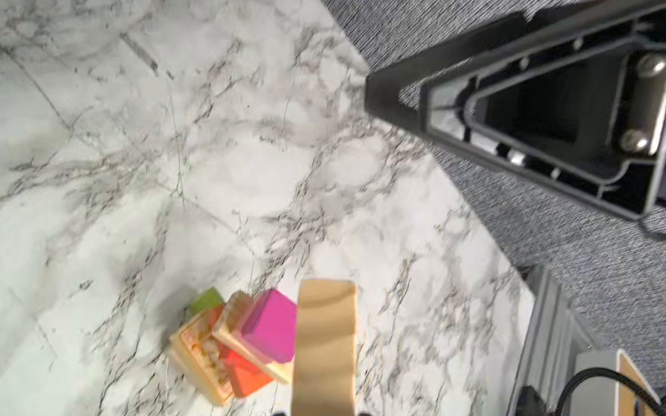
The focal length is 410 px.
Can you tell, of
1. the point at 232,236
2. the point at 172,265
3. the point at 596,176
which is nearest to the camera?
the point at 596,176

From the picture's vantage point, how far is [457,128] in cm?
13.0

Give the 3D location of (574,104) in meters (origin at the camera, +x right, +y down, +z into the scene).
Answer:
(0.084, -0.034, 0.146)

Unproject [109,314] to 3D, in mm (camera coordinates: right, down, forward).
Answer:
(-162, 72, 294)

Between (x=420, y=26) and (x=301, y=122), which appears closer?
(x=301, y=122)

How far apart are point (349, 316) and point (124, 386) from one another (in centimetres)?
26.2

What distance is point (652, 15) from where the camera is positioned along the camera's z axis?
0.123m

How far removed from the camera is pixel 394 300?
0.470 meters

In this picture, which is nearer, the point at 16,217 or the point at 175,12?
the point at 16,217

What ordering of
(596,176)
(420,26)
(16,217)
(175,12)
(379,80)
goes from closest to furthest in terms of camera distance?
(596,176) → (379,80) → (16,217) → (175,12) → (420,26)

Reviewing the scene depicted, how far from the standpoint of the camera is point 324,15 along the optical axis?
22.29 inches

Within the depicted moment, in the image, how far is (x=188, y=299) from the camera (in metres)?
0.331

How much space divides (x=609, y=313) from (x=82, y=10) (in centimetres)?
81.5

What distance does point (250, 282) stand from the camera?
0.369 m

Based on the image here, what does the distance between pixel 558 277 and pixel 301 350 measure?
2.372 feet

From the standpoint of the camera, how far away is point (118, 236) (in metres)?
0.314

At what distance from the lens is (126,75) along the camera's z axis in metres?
0.360

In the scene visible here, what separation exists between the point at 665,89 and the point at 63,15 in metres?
0.415

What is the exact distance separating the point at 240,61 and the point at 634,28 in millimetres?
390

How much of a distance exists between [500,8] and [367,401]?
0.471m

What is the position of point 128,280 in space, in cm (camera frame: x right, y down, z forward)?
(-15.5, 5.2, 30.9)

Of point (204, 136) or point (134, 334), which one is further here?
point (204, 136)

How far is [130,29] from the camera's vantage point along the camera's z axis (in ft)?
1.243
